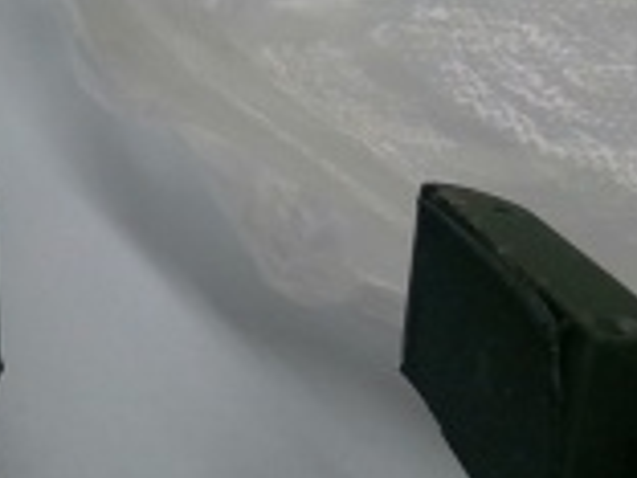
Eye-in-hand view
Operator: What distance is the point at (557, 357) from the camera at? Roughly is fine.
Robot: 0.08 metres
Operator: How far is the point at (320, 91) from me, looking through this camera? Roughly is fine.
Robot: 0.14 metres
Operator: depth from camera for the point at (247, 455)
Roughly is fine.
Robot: 0.16 metres
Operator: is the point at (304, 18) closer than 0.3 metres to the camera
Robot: yep
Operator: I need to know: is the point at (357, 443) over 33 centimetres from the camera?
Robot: nope
